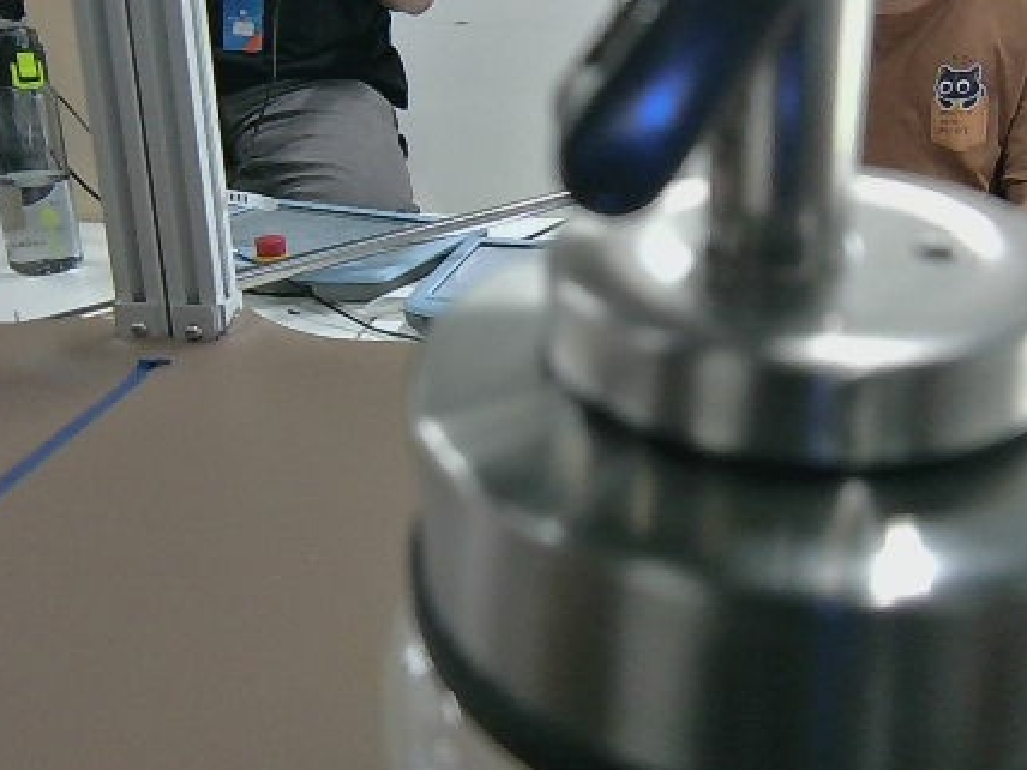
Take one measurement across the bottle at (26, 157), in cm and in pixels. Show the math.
Physical size: about 24.2 cm
Opposite edges: (3, 24), (47, 272)
Apparent size = sqrt((47 - 3)^2 + (272 - 24)^2) = 252 px
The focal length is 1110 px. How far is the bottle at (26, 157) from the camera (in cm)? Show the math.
Distance = focal length * physical size / apparent size = 1110 * 24.2 / 252 = 106.6 cm
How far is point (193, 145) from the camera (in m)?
0.605
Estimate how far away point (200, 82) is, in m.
0.604
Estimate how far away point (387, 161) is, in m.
1.529
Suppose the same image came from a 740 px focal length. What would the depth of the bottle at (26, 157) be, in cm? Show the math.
Distance = focal length * physical size / apparent size = 740 * 24.2 / 252 = 71.1 cm
